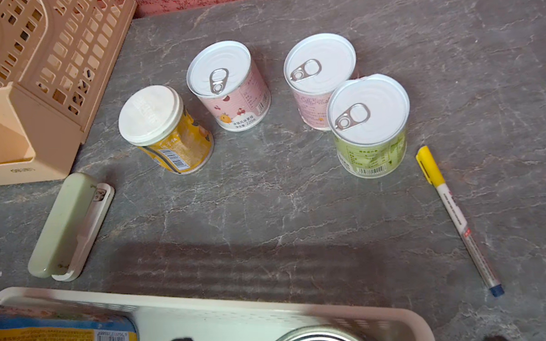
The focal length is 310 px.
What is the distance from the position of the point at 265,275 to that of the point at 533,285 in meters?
0.236

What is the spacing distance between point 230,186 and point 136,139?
0.327 feet

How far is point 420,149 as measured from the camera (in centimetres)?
28.8

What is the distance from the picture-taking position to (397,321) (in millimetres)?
172

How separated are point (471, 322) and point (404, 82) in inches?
9.63

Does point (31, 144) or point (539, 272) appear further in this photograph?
point (31, 144)

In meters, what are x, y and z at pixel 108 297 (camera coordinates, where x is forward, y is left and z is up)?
(0.251, 0.118, -0.088)

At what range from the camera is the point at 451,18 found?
357 millimetres

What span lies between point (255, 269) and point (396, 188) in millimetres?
159

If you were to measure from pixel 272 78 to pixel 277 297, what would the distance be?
25.7cm

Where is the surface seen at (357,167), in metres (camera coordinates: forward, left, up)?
(0.294, -0.085, 0.003)

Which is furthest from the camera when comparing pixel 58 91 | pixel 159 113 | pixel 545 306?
pixel 58 91

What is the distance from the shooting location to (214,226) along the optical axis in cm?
34.4

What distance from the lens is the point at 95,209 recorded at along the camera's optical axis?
0.397 meters

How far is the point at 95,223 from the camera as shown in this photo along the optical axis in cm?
39.0

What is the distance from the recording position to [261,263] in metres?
0.307

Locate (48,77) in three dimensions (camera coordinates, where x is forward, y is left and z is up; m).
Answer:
(0.442, 0.268, 0.105)

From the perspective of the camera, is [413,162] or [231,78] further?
[231,78]

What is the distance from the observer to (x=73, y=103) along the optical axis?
465 millimetres

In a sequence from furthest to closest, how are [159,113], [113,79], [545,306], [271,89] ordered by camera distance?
1. [113,79]
2. [271,89]
3. [159,113]
4. [545,306]

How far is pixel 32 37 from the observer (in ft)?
1.706

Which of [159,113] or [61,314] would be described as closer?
[61,314]

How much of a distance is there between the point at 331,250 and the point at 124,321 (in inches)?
7.99
